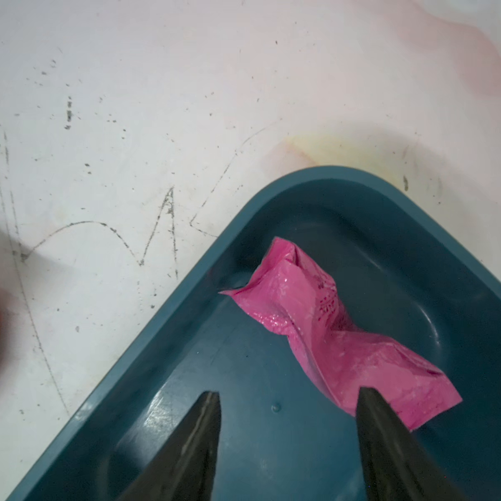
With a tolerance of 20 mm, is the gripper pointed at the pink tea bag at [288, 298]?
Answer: Yep
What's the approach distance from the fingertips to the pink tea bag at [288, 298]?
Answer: 45 mm
